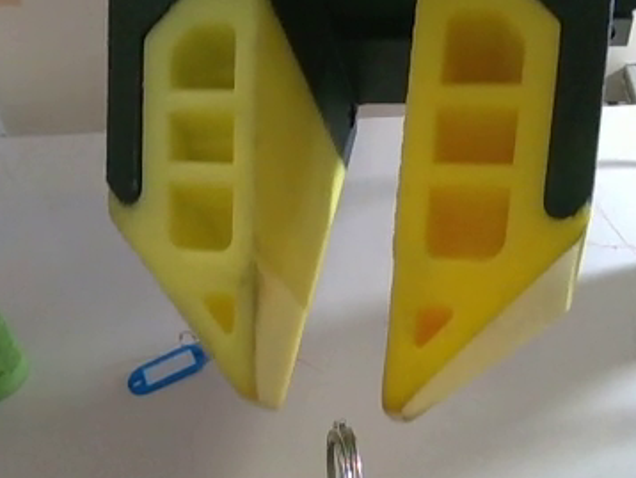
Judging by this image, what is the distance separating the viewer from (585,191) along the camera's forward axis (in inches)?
3.55

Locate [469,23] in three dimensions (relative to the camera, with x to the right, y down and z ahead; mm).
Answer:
(21, -30, 98)

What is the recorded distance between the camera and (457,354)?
0.094m

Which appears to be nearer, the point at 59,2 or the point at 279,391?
the point at 279,391

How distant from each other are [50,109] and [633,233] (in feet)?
2.166

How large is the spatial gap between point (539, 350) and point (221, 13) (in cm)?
32.1

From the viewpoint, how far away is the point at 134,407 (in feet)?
1.315

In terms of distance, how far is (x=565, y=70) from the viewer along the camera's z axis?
9.2cm

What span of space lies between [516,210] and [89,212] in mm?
551

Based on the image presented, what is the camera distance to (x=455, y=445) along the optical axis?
0.341 meters

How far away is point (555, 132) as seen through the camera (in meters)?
0.092

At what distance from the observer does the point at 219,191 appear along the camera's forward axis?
0.106 meters

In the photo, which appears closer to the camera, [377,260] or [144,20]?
[144,20]

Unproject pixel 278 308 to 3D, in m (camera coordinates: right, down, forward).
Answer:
(-0.006, 0.011, 0.113)

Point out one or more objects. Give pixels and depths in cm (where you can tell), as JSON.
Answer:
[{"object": "small split ring", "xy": [345, 462]}, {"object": "blue-headed key", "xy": [164, 370], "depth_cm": 41.8}]

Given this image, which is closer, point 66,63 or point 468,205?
point 468,205

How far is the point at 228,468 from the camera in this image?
13.90 inches

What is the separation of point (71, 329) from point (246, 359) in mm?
401
